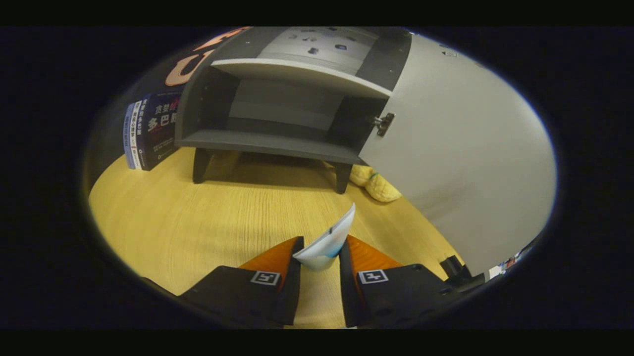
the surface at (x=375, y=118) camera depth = 0.337 m
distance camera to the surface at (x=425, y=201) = 0.203 m
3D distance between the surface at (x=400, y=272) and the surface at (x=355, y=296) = 0.029 m
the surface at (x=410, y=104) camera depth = 0.237 m
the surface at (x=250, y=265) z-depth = 0.087 m
